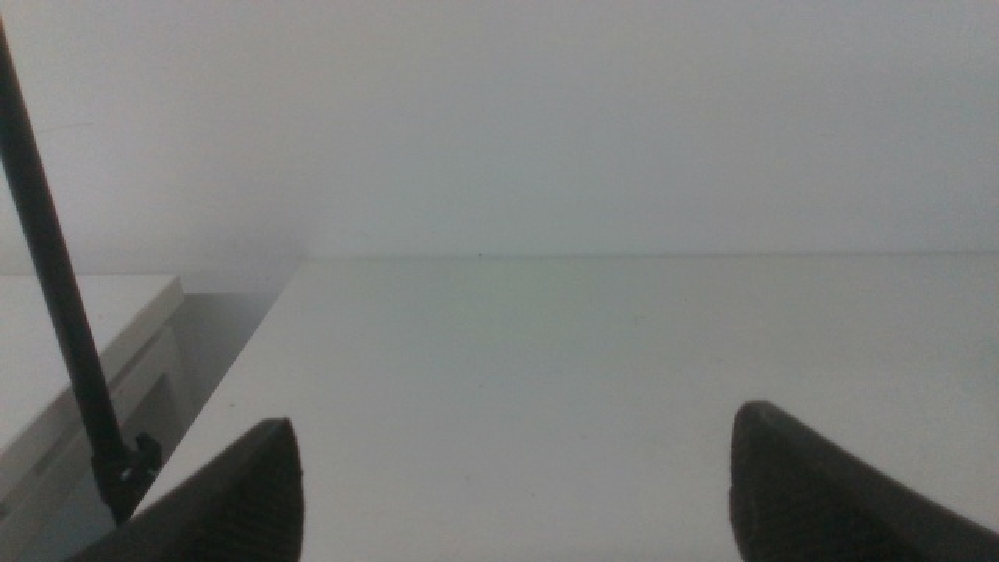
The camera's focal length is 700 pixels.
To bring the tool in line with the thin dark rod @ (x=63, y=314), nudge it left.
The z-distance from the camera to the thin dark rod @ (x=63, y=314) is 45 cm.
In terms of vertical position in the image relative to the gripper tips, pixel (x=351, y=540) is further down.
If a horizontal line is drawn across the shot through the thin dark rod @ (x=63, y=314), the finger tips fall below it.
